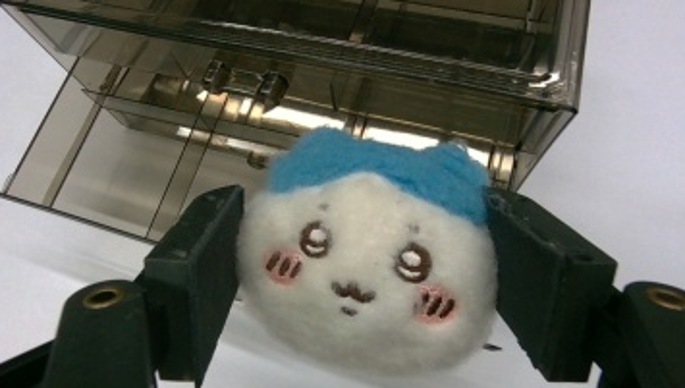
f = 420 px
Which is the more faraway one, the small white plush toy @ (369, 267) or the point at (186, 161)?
point at (186, 161)
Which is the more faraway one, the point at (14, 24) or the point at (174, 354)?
point at (14, 24)
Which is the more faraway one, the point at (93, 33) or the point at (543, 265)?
point at (93, 33)
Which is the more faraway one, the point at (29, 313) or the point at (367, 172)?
point at (29, 313)
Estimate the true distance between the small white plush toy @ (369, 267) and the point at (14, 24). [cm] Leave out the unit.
38.7
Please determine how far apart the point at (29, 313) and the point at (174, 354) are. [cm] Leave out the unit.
22.1
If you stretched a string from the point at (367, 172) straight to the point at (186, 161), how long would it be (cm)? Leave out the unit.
20.4
